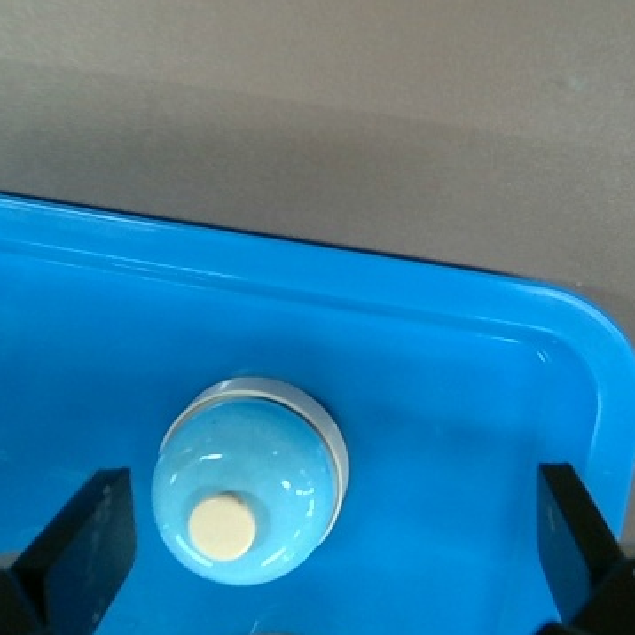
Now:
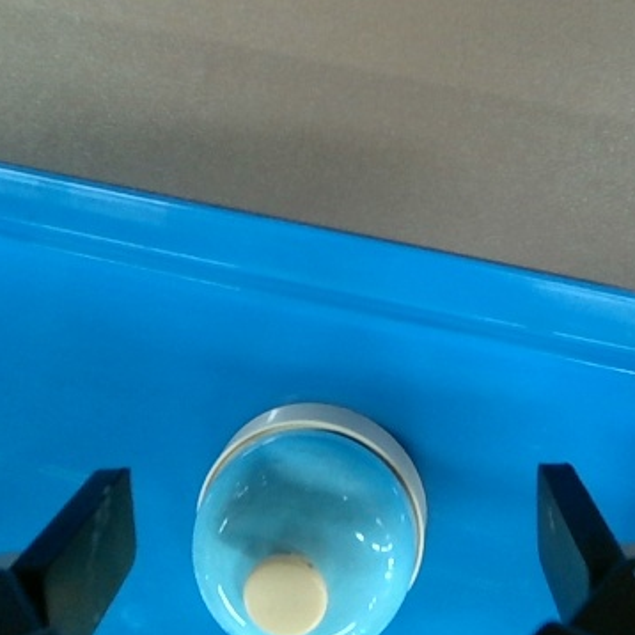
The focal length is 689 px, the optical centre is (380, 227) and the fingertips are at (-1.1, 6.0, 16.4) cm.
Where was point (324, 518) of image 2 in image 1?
[255, 468]
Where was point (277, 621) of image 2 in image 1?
[215, 547]
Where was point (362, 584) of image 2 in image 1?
[287, 519]
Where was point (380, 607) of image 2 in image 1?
[304, 536]
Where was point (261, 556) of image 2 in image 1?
[204, 498]
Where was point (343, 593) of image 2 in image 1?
[269, 525]
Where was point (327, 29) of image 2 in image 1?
[245, 66]
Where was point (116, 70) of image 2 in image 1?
[73, 106]
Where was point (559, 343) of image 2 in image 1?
[451, 320]
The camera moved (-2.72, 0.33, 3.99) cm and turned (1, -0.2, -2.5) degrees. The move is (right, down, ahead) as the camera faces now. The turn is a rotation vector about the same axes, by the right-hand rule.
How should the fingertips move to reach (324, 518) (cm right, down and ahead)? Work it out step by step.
Match in image 1: (255, 468)
Lens distortion: small
Corrected for the turn = (255, 468) rotated by (-1, 0.2, 2.5) degrees = (246, 476)
Shift in x = 246 - 324 = -78 px
Pixels from centre = 246 - 380 = -134 px
Depth = (focal length · move right - pixels from centre · move ahead) / shift = (689 · (-2.72) - (-134) · 3.99) / (-78) = (-1874.08 - (-534.66)) / (-78) = -1339.42 / (-78) = 17.2 cm
Right of the camera = (x - centre x) · depth / focal length = (324 - 380) · 17.2 / 689 = -1.4 cm
Down from the camera = (y - centre y) · depth / focal length = (518 - 227) · 17.2 / 689 = 7.3 cm
From the fingertips = (right, down, depth) - fingertips = (-1.4, 7.3, 17.2) - (-1.1, 6.0, 16.4) = (-0.3, 1.3, 0.8) cm
If I closed now, would that point be between the fingertips? maybe
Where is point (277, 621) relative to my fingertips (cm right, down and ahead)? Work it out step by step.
Match in image 1: (215, 547)
Lens distortion: small
Corrected for the turn = (215, 547) rotated by (-1, 0.2, 2.5) degrees = (202, 554)
Shift in x = 202 - 277 = -75 px
Pixels from centre = 202 - 380 = -178 px
Depth = (focal length · move right - pixels from centre · move ahead) / shift = (689 · (-2.72) - (-178) · 3.99) / (-75) = (-1874.08 - (-710.22)) / (-75) = -1163.86 / (-75) = 15.5 cm
Right of the camera = (x - centre x) · depth / focal length = (277 - 380) · 15.5 / 689 = -2.3 cm
Down from the camera = (y - centre y) · depth / focal length = (621 - 227) · 15.5 / 689 = 8.9 cm
From the fingertips = (right, down, depth) - fingertips = (-2.3, 8.9, 15.5) - (-1.1, 6.0, 16.4) = (-1.2, 2.9, -0.9) cm
If I closed now, would that point be between the fingertips? no
